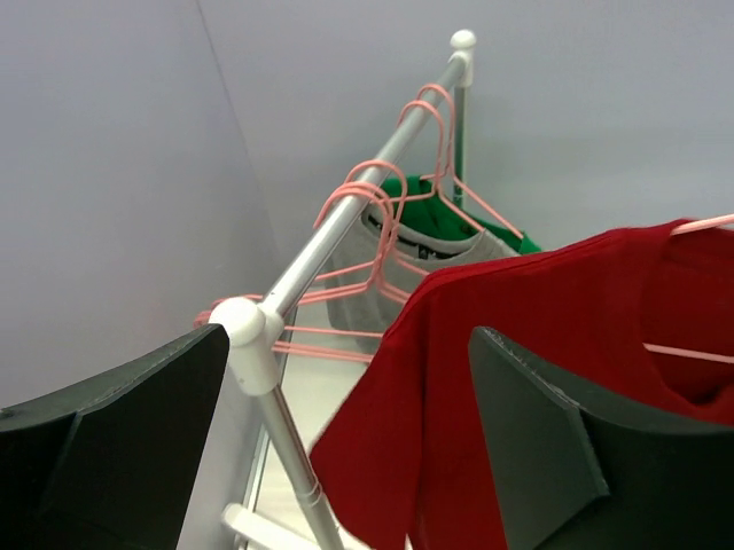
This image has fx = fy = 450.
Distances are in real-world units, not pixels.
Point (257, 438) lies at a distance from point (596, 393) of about 71.3 centimetres.
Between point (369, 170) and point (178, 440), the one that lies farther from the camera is point (369, 170).
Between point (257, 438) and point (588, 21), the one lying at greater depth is point (257, 438).
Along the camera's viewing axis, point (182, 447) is 11.7 centimetres out.
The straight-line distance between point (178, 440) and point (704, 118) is 87.2 centimetres.
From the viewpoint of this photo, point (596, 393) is 8.8 centimetres away.
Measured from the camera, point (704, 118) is 69.2 centimetres away.
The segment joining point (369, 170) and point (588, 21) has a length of 46.7 centimetres.
